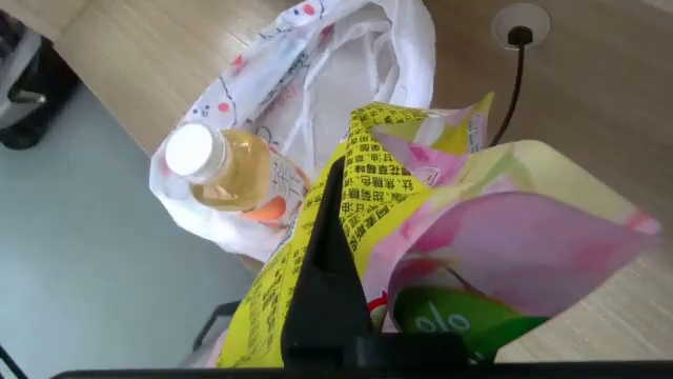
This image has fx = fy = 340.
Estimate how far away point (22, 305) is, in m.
1.303
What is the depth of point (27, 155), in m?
1.522
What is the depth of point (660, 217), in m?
0.315
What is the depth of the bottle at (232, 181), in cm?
26.4
